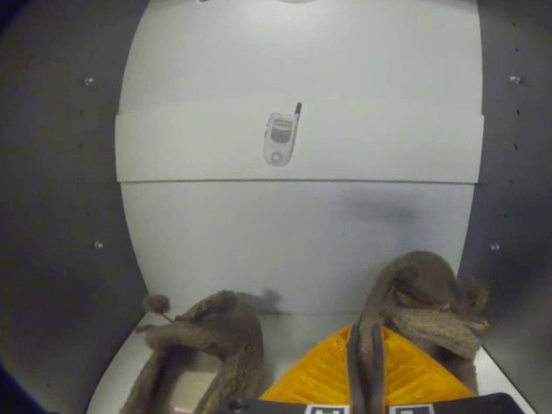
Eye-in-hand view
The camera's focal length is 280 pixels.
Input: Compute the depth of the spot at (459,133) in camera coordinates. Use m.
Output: ~0.213 meters
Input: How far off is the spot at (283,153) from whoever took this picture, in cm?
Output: ~24.3 centimeters
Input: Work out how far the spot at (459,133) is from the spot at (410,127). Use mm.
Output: ~49 millimeters
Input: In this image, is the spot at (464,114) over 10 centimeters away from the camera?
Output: yes
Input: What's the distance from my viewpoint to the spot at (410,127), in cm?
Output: ~22.1 centimeters
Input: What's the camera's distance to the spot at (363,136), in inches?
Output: ~9.0 inches
